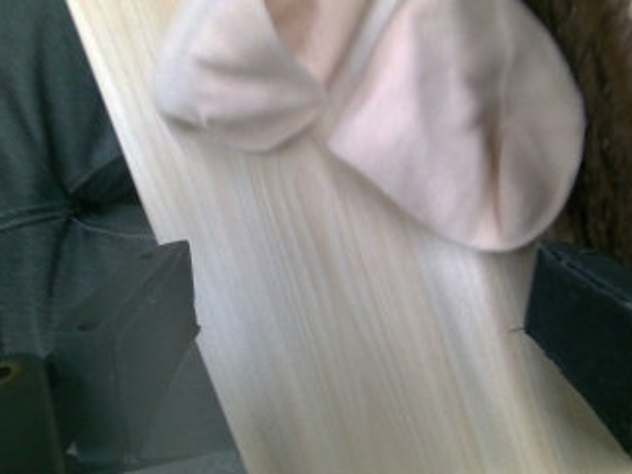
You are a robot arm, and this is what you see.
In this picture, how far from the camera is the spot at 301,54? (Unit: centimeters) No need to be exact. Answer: 18 centimetres.
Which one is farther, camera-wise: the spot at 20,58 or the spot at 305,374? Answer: The spot at 20,58.
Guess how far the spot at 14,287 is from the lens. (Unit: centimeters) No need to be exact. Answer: 29 centimetres.
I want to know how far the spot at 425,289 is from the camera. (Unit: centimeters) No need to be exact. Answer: 19 centimetres.
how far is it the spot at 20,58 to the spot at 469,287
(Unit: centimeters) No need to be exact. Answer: 30 centimetres.
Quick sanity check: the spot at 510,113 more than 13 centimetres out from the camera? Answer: Yes.
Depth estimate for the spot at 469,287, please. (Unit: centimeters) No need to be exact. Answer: 18 centimetres.
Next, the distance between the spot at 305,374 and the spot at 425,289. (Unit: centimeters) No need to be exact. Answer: 7 centimetres.
